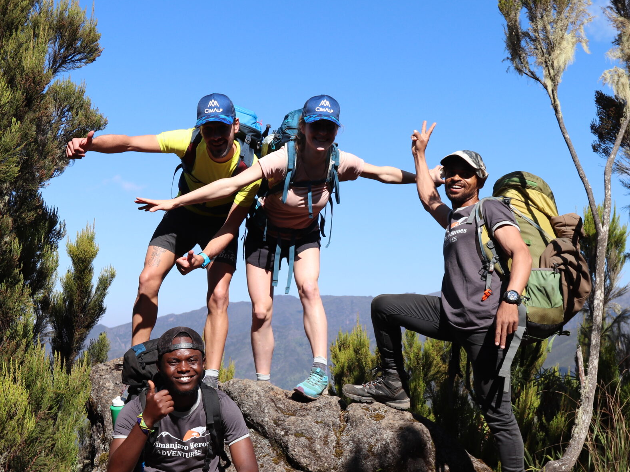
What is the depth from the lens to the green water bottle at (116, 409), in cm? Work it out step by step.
Edge pixels: (118, 395), (114, 427)
Real span across the line of sight: about 19.3 cm
Apparent span = sqrt((118 - 114)^2 + (427 - 395)^2) = 32 px
Focal length: about 700 px
Depth = focal length * real span / apparent span = 700 * 19.3 / 32 = 422.2 cm
